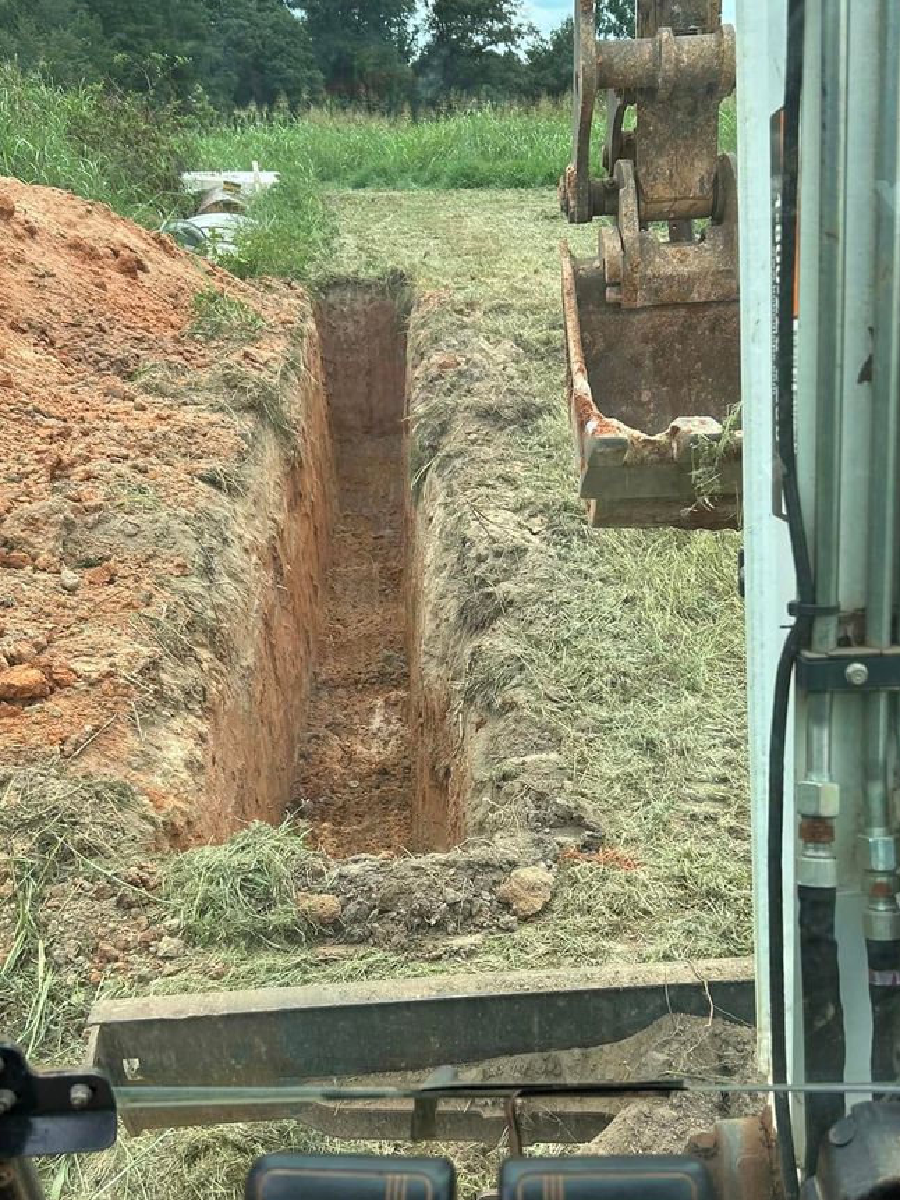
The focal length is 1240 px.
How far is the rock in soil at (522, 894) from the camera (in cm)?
404.3
